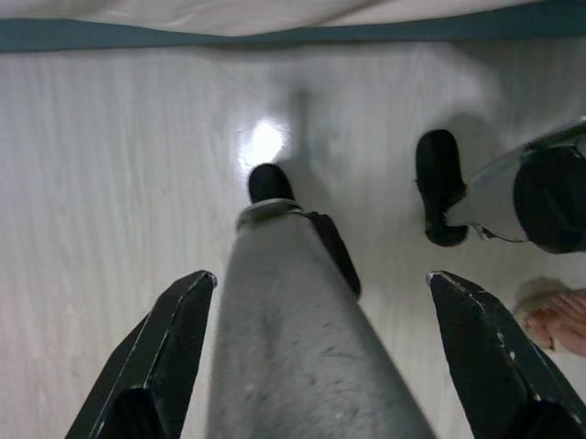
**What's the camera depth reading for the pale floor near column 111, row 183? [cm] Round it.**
62 centimetres

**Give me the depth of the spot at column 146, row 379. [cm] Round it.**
7 centimetres

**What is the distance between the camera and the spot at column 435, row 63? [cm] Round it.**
57 centimetres

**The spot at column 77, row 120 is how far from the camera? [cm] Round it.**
60 centimetres

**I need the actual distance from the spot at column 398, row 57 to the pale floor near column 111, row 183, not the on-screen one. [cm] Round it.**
50 centimetres

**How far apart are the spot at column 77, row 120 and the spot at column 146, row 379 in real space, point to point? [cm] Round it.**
64 centimetres

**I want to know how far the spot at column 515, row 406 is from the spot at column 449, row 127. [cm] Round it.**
60 centimetres

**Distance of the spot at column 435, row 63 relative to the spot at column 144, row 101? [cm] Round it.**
46 centimetres

